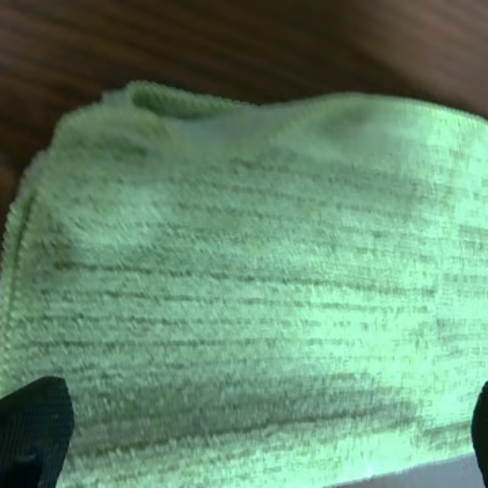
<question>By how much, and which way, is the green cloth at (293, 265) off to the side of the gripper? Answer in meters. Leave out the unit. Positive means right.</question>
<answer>+0.010</answer>
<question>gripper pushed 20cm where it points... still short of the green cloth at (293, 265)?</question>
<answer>nope</answer>
